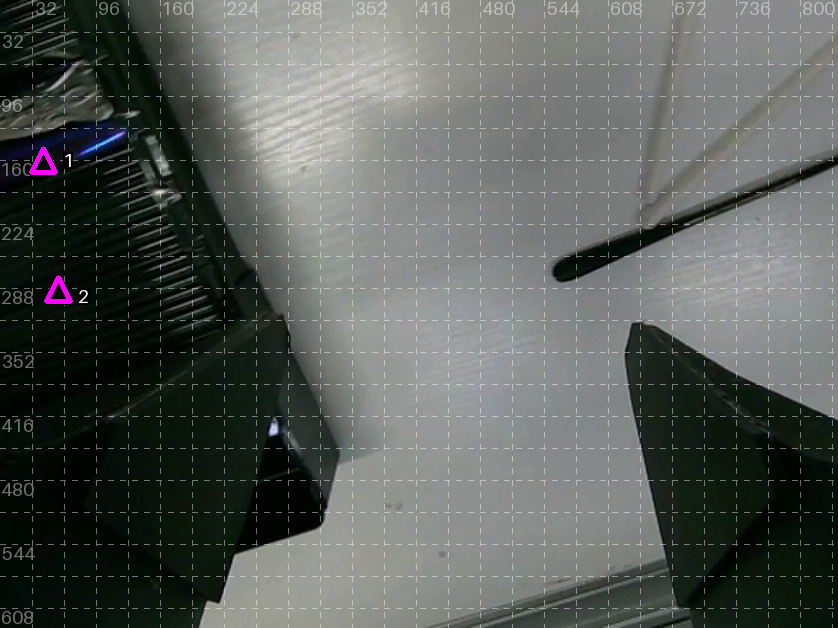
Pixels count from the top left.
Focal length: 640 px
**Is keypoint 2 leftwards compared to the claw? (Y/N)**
Y

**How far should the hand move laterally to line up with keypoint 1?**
Left 176mm

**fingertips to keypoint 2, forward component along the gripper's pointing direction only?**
~85mm

